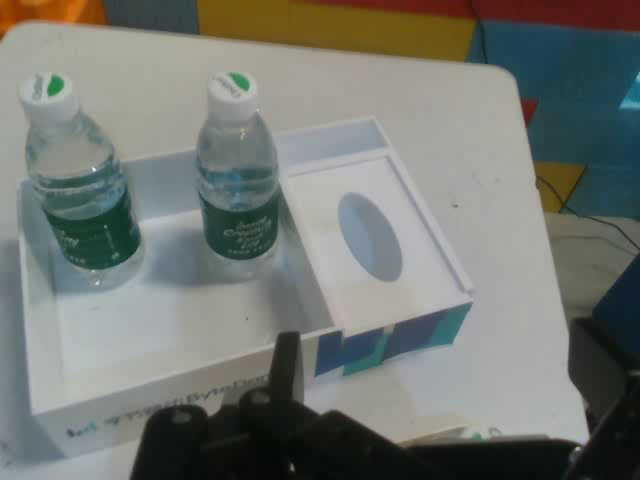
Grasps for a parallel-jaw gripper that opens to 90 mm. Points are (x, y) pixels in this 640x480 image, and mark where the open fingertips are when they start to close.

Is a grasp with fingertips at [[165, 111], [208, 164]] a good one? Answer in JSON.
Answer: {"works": false, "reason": "misses"}

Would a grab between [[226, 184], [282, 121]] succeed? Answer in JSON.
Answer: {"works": false, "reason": "slips"}

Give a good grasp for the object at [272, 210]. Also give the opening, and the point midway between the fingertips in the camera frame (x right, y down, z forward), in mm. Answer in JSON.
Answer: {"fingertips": [[186, 149], [288, 108]], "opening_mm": 78, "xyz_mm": [-54, -74, 400]}

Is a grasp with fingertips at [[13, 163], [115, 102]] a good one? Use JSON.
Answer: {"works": true}

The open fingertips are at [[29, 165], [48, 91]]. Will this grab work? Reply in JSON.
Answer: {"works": true}

